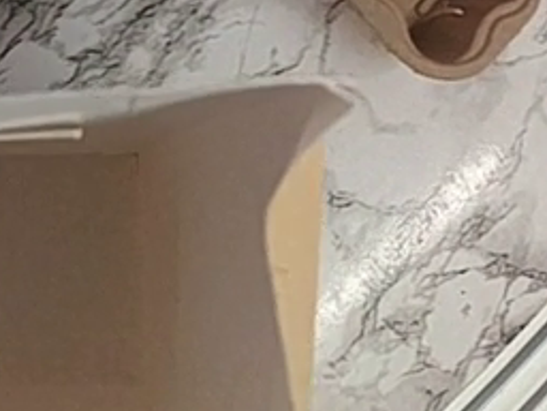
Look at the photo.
**Question:** Tell me the distance between the camera and the spot at column 445, row 277. [centimeters]
**Answer:** About 37.0 centimeters

**Question:** Using depth, how far is the spot at column 404, row 238 from the spot at column 400, row 131, in centimeters?
**Answer:** About 5.4 centimeters

**Question:** what depth is the spot at column 496, row 16 at
[centimeters]
**Answer:** About 32.5 centimeters

